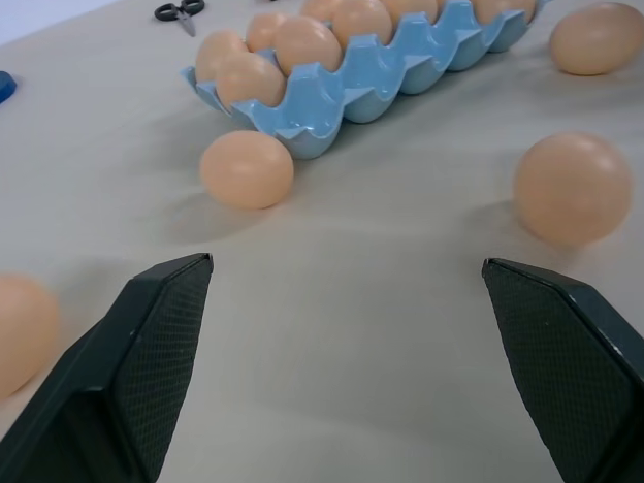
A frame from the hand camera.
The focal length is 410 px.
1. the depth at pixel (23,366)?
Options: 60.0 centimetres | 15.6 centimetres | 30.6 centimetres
15.6 centimetres
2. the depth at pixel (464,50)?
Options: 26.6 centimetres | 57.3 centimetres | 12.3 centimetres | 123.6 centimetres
26.6 centimetres
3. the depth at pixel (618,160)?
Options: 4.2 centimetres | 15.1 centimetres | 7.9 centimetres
15.1 centimetres
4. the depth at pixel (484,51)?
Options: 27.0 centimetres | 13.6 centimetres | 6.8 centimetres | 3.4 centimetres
27.0 centimetres
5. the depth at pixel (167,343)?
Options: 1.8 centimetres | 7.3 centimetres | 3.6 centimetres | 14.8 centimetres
7.3 centimetres
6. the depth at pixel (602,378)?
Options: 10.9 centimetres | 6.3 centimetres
6.3 centimetres
